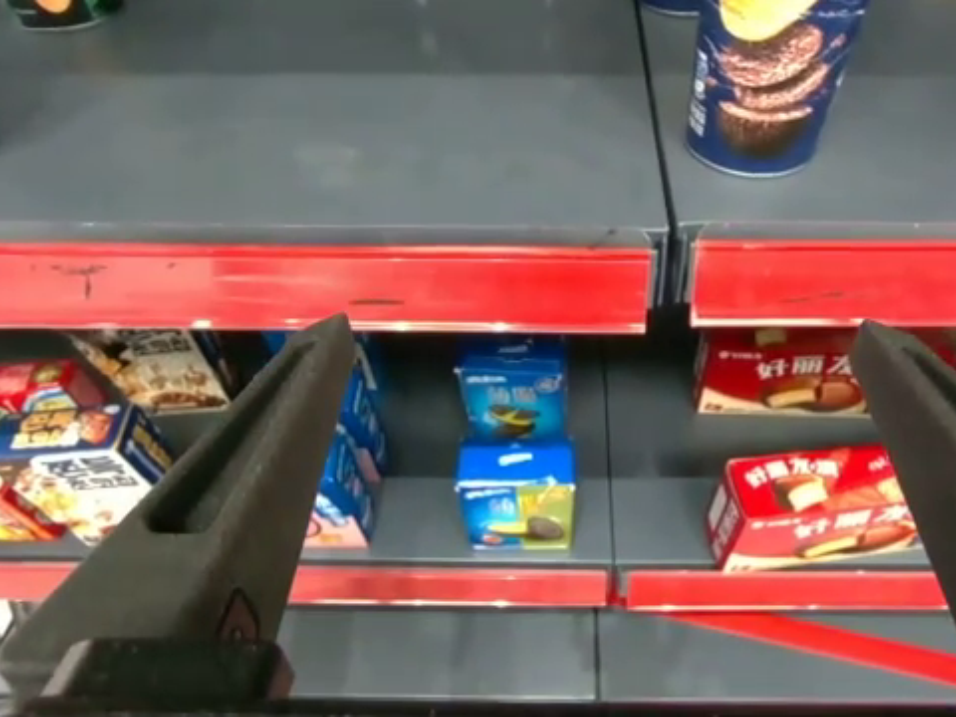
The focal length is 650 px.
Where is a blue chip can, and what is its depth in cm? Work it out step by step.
Location: (773, 42)
Endpoints: (693, 75), (833, 91)
Span in the image = sqrt((833 - 693)**2 + (91 - 75)**2) = 141 px
Actual span ~ 6.5 cm
Depth = focal length * actual span / span in the image = 650 * 6.5 / 141 = 30.0 cm
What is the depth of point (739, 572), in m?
0.633
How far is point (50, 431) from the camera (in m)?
0.556
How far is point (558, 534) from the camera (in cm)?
62.5
